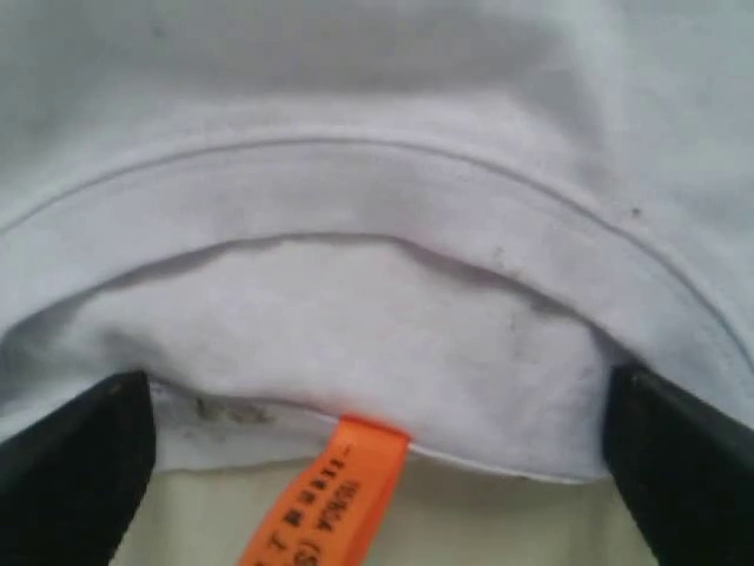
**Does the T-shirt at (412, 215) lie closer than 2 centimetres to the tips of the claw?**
nope

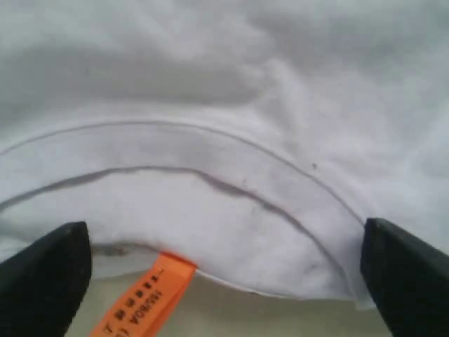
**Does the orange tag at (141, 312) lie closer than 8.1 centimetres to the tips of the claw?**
yep

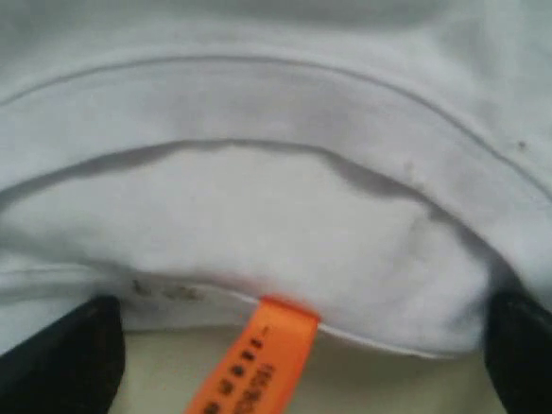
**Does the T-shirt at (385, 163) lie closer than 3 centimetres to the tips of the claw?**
nope

